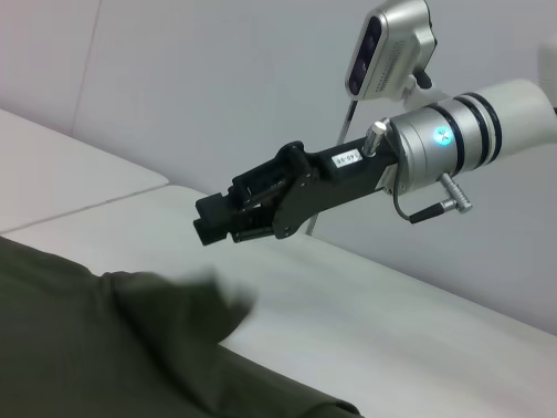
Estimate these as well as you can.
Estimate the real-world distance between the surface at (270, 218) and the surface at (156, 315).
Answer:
112 mm.
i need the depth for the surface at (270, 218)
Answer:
516 mm.
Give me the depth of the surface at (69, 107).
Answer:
928 mm.
